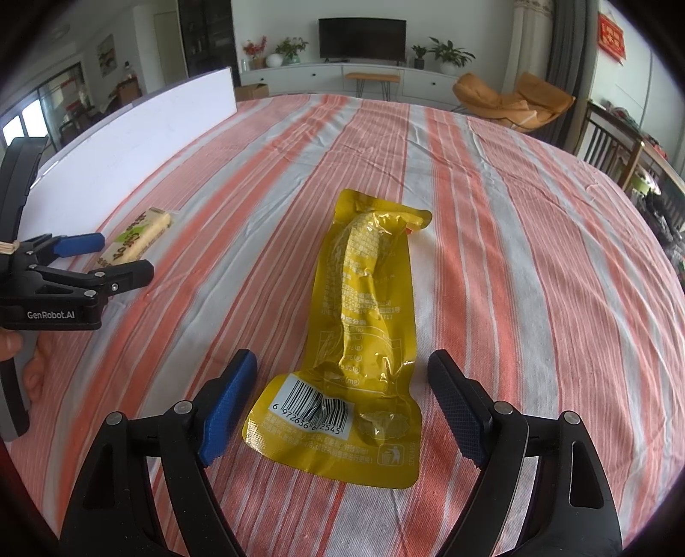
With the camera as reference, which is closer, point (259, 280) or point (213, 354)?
point (213, 354)

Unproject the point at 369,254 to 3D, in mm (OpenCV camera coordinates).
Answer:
(14, -14, 126)

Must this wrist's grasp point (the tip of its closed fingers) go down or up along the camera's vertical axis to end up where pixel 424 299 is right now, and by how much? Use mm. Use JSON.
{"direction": "up", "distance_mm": 28}

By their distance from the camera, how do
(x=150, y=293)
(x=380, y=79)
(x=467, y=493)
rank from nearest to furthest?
(x=467, y=493), (x=150, y=293), (x=380, y=79)

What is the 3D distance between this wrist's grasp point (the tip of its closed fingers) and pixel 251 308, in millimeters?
54

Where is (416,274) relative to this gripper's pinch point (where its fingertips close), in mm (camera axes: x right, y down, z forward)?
(43, -42, 18)

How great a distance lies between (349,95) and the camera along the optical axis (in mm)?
2114

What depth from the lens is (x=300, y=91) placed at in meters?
2.186

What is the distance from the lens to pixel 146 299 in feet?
0.459

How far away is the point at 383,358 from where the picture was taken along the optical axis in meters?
0.100

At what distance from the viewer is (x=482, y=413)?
2.61 inches

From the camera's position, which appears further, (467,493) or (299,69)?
(299,69)

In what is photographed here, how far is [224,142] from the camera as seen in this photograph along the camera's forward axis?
0.297 meters

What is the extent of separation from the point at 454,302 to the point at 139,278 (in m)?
0.191

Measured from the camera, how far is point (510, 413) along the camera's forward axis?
2.47 inches

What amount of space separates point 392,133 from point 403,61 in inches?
100.54

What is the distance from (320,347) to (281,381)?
2.3 centimetres

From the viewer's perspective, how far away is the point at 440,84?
5.827 feet

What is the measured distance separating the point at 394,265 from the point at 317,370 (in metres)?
0.062

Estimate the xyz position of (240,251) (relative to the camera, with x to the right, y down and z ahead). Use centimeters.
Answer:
(-6.4, -2.1, 16.3)

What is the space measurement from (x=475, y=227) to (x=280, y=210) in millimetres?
145

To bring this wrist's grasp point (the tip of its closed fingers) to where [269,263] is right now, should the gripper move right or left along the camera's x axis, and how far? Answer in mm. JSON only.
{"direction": "left", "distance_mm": 43}

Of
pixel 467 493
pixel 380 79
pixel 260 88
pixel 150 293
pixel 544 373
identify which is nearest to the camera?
pixel 467 493

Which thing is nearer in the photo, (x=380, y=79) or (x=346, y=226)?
(x=346, y=226)

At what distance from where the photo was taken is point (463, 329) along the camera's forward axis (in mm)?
124

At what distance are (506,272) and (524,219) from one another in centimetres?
7.9

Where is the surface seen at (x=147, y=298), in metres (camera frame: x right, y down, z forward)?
(-0.126, 0.010, 0.140)
